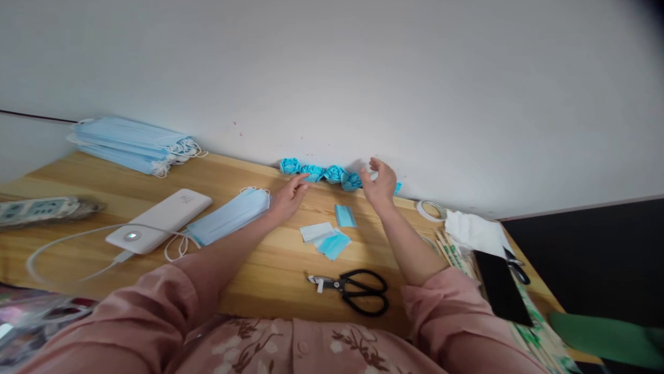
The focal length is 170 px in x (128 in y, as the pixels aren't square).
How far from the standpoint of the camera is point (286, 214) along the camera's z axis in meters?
0.32

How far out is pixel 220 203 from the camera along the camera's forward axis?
0.33m

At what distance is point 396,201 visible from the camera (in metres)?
0.53

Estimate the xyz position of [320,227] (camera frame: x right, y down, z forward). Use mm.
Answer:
(-29, 121, 382)

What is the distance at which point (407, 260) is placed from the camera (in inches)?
12.35

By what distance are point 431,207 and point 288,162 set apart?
1.566 feet

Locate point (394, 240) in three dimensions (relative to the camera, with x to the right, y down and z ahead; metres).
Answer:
(0.115, 0.134, 0.333)

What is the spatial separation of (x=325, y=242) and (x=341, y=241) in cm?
3.4

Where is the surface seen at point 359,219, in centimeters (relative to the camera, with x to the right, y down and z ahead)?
(7.1, 11.8, 47.3)

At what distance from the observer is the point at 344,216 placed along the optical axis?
416 millimetres

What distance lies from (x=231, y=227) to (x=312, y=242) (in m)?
0.17

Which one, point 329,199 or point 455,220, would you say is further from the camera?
point 455,220

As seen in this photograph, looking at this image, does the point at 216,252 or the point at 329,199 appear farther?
the point at 329,199

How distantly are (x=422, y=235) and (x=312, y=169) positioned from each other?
1.222ft

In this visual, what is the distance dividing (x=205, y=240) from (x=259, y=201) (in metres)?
0.14

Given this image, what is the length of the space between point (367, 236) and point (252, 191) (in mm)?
331

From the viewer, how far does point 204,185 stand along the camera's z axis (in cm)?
35.2

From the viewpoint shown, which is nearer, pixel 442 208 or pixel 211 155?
pixel 211 155

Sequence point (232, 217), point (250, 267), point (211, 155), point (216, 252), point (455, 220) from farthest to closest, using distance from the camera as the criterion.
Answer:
point (455, 220) > point (211, 155) > point (232, 217) > point (250, 267) > point (216, 252)

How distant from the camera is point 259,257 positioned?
0.30 meters

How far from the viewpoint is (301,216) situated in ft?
1.27

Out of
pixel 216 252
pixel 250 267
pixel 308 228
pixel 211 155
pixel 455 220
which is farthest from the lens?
pixel 455 220

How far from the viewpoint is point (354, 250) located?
1.187 ft
